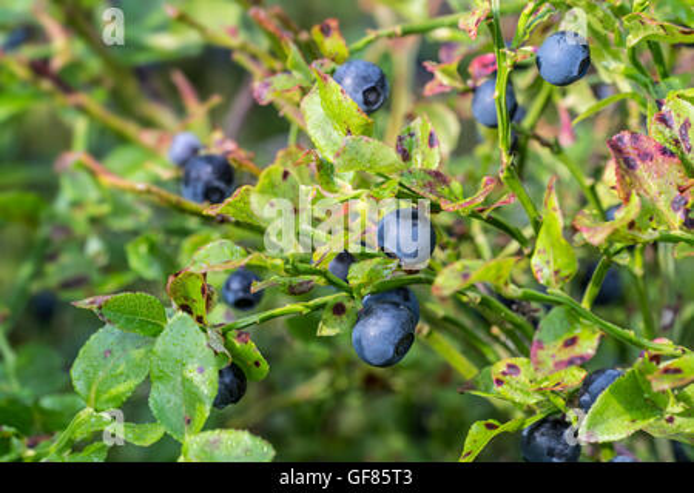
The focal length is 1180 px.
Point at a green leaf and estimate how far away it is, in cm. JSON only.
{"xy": [182, 378], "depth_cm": 14.3}
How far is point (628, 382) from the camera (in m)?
0.137
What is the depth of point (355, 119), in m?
0.141
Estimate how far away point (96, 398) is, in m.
0.152
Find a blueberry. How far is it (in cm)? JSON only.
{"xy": [384, 333], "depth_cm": 14.4}
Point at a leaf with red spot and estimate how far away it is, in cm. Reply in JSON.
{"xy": [552, 245], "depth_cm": 13.7}
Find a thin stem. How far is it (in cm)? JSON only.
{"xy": [597, 321], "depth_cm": 13.7}
